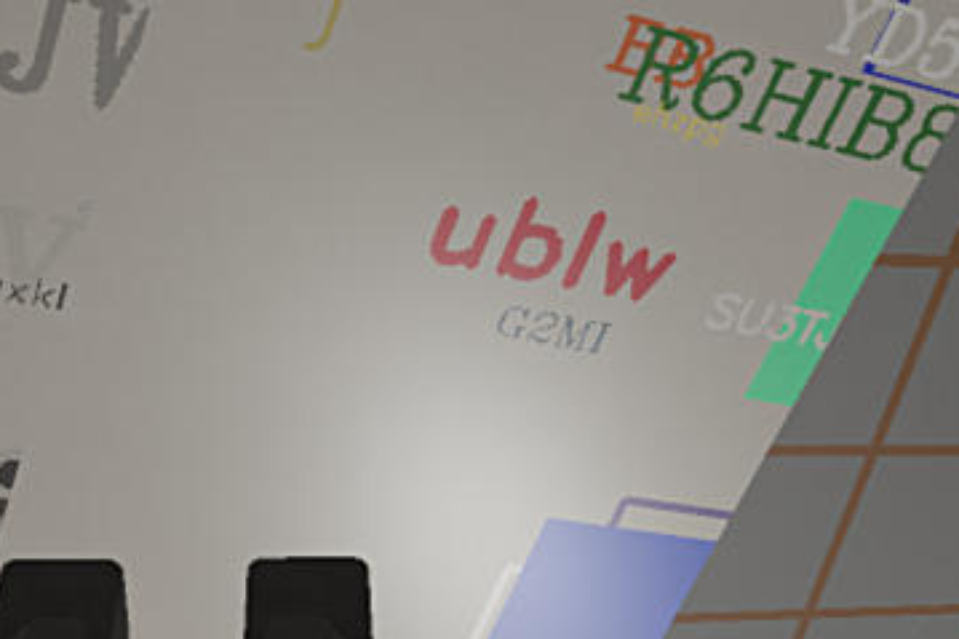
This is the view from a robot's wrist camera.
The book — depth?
5.7 inches

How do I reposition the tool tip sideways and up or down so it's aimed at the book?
right 0.0 inches, up 0.6 inches

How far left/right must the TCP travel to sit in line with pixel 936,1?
right 2.9 inches

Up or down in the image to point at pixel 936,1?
up

